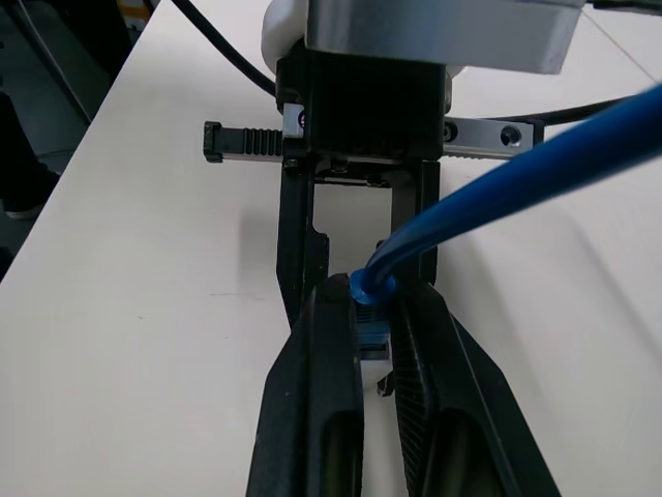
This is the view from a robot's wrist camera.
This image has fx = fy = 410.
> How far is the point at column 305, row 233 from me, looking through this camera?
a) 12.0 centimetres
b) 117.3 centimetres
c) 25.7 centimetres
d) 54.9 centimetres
a
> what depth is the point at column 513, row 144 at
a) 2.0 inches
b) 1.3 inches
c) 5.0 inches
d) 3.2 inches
c
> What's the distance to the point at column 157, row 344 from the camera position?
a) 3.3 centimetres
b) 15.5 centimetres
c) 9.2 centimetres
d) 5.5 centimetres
b
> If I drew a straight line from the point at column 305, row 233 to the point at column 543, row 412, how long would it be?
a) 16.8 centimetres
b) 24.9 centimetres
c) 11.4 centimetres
c
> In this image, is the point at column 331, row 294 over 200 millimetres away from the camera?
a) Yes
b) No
b
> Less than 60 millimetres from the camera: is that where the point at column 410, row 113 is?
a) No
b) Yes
a
